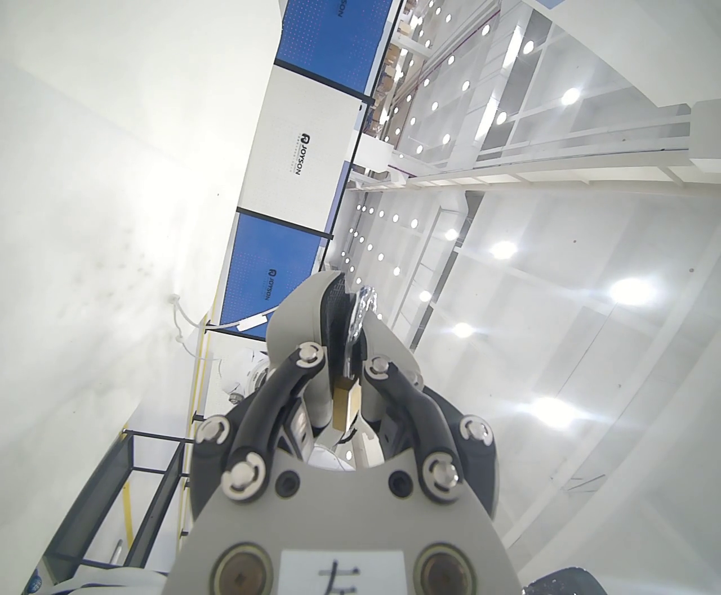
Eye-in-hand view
**Is the surface at (187,404) at a shallower depth than the surface at (580,392)? Yes or no?**
yes

**Estimate depth: the surface at (606,463). [metres] Reply in plain English.**
Measured from the camera, the surface at (606,463) is 3.36 metres away.

**Can you tell how far the surface at (170,327) is from the camera in metres? Reply in plain English.**
The surface at (170,327) lies at roughly 0.39 metres from the camera.

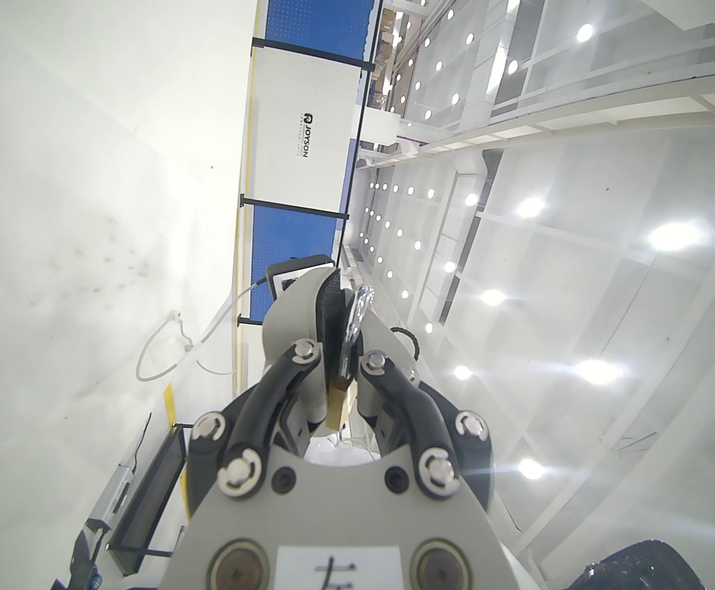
**Is the surface at (537,295) at a shallower depth than the surface at (119,191)? Yes or no?**
no

**Estimate depth: the surface at (208,107). [metres] Reply in plain English.**
Measured from the camera, the surface at (208,107) is 0.33 metres away.

**Can you tell how far the surface at (244,24) is from the camera in metres? Reply in plain English.**
The surface at (244,24) lies at roughly 0.38 metres from the camera.

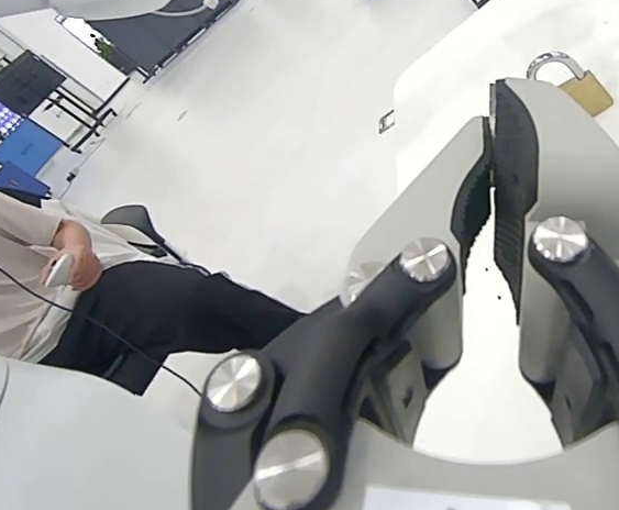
**Is the surface at (289,122) at a shallower depth than the surface at (498,65)? Yes or no?**
no

**Estimate depth: the surface at (98,286). [metres] Reply in plain English.**
Measured from the camera, the surface at (98,286) is 1.32 metres away.

**Can you tell how far the surface at (544,235) is from the camera in metres? Reply in plain English.**
The surface at (544,235) lies at roughly 0.08 metres from the camera.

